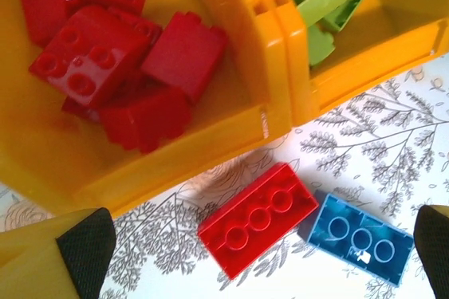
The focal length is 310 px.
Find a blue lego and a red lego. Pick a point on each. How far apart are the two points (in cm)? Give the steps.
Blue lego: at (339, 229), depth ~ 18.2 cm
Red lego: at (257, 217), depth ~ 17.5 cm
Difference in the image plane ~ 4.9 cm
Depth difference = 18.2 - 17.5 = 0.7 cm
Straight-line distance = sqrt(difference in the image plane**2 + depth difference**2) = sqrt(4.9**2 + 0.7**2) = 4.9 cm
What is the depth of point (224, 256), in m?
0.168
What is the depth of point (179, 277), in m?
0.183
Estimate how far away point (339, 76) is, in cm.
17.0
